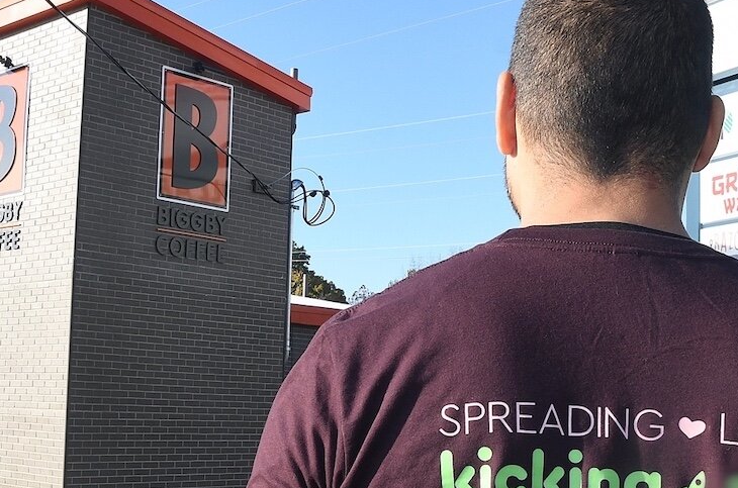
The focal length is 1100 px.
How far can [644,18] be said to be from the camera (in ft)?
5.13

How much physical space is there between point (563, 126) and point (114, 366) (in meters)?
11.6

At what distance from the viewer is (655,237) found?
1452 mm

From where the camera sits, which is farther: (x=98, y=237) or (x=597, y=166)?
(x=98, y=237)

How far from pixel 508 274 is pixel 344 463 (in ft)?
1.05

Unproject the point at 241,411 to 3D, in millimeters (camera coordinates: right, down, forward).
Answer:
(-1641, 2152, 13902)

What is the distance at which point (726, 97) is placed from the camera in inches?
431

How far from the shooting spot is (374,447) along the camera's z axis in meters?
1.34

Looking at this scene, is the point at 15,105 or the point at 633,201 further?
the point at 15,105

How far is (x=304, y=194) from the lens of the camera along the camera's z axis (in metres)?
14.7

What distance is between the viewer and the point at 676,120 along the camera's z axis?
5.09 ft

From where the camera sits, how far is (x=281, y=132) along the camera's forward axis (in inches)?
579

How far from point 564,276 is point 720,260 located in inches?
9.0

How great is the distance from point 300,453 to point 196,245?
12.3 metres

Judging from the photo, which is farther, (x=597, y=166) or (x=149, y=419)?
(x=149, y=419)

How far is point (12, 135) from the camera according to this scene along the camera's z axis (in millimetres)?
13543

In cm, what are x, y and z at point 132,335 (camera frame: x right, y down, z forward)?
(-277, 108, 1277)

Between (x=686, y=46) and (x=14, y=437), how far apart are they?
12.3m

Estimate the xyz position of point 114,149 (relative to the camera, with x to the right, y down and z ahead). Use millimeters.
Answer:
(-2962, -1096, 12829)

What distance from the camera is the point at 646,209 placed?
152 centimetres

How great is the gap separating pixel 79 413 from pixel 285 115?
4988mm
